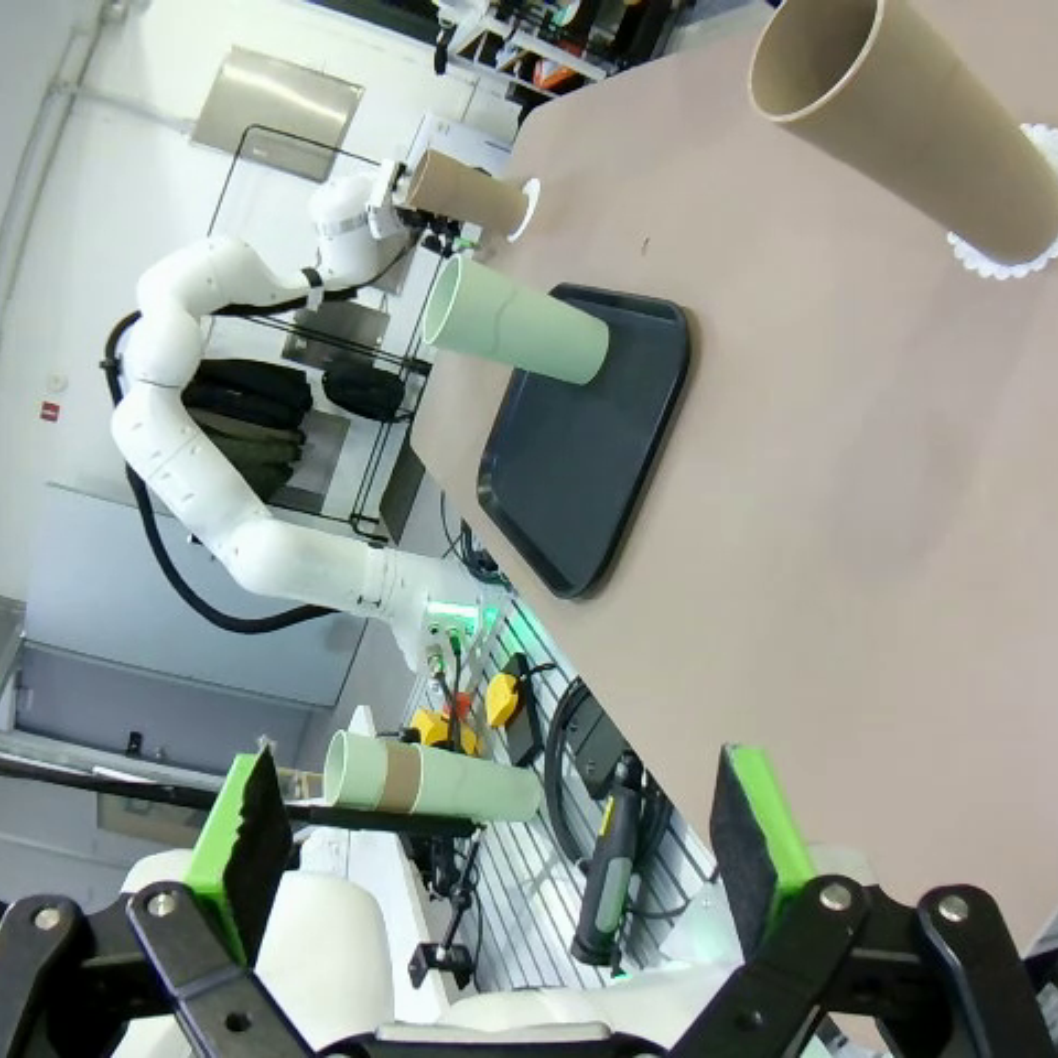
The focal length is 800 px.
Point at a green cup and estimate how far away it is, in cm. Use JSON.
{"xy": [481, 314], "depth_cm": 66.5}
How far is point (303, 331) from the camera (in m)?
4.302
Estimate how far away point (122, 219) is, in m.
3.837
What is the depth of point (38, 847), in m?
2.941
